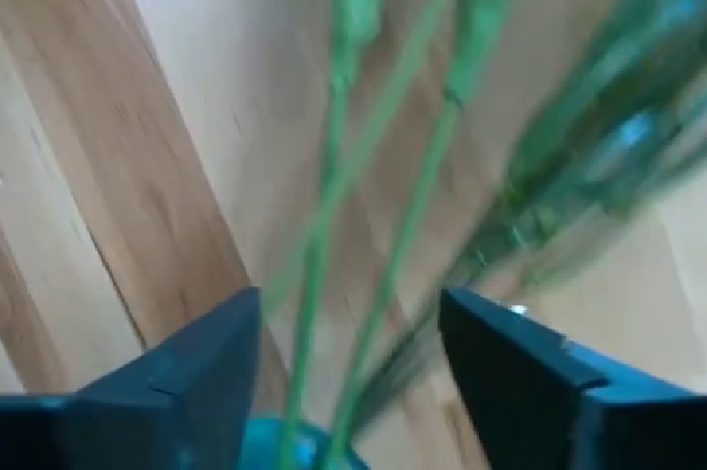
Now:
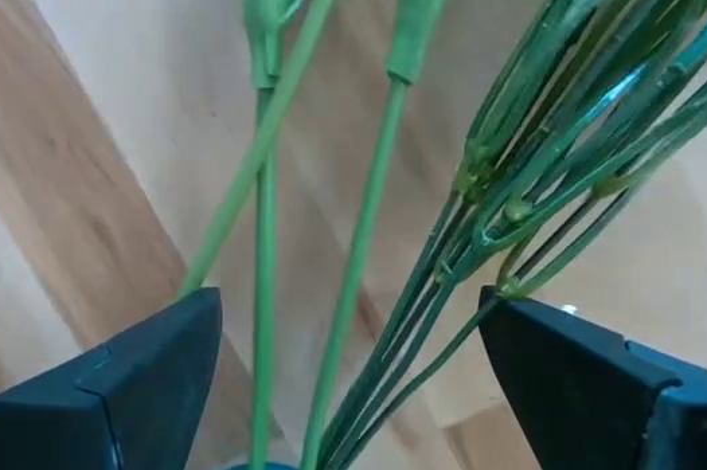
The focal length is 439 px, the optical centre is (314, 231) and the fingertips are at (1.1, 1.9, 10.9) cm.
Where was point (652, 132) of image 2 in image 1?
[658, 172]
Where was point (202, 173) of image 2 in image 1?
[262, 161]
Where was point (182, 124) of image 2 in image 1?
[250, 115]
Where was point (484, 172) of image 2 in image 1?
[523, 183]
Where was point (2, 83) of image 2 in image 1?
[88, 58]
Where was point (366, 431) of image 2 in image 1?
[382, 403]
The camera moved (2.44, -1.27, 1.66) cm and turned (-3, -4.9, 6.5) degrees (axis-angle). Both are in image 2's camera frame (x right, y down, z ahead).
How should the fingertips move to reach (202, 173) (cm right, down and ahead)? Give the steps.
In image 1: (262, 161)
Lens distortion: small
Without the rotation = (262, 161) rotated by (3, 4.9, -6.5) degrees = (291, 142)
Parallax in x = 291 - 202 = 89 px
Pixels from centre = 291 - 314 = -23 px
Depth = (focal length × move right - pixels from centre × move ahead) / parallax = (439 × 2.44 - (-23) × 1.66) / 89 = (1071.16 - (-38.18)) / 89 = 1109.34 / 89 = 12.5 cm
Right of the camera = (x - centre x) × depth / focal length = (202 - 314) × 12.5 / 439 = -3.2 cm
Down from the camera = (y - centre y) × depth / focal length = (173 - 231) × 12.5 / 439 = -1.7 cm
Offset = (right, down, depth) - fingertips = (-3.2, -1.7, 12.5) - (1.1, 1.9, 10.9) = (-4.3, -3.6, 1.6) cm
Between the fingers? no
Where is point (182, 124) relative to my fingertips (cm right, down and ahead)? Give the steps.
In image 1: (250, 115)
Lens distortion: small
Without the rotation = (250, 115) rotated by (3, 4.9, -6.5) degrees = (273, 97)
Parallax in x = 273 - 182 = 91 px
Pixels from centre = 273 - 314 = -41 px
Depth = (focal length × move right - pixels from centre × move ahead) / parallax = (439 × 2.44 - (-41) × 1.66) / 91 = (1071.16 - (-68.06)) / 91 = 1139.22 / 91 = 12.5 cm
Right of the camera = (x - centre x) × depth / focal length = (182 - 314) × 12.5 / 439 = -3.8 cm
Down from the camera = (y - centre y) × depth / focal length = (124 - 231) × 12.5 / 439 = -3.0 cm
Offset = (right, down, depth) - fingertips = (-3.8, -3.0, 12.5) - (1.1, 1.9, 10.9) = (-4.9, -4.9, 1.6) cm
Between the fingers? no
